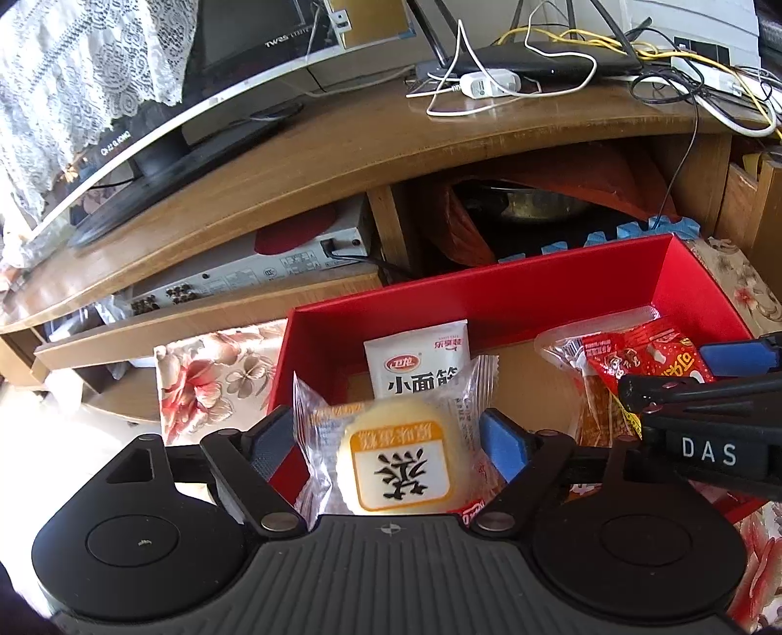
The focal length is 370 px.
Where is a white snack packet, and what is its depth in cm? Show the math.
Location: (421, 358)
Edges: (369, 370), (469, 350)
Apparent size = √((469 - 369)² + (370 - 350)²) = 102 px
Actual size ≈ 6.7 cm
Distance = focal length · actual size / apparent size = 370 · 6.7 / 102 = 24.3 cm
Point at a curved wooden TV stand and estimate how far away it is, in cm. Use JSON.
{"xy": [342, 146], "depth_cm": 28.4}
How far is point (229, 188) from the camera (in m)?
0.302
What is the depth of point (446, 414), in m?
0.127
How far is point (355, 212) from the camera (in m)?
0.319
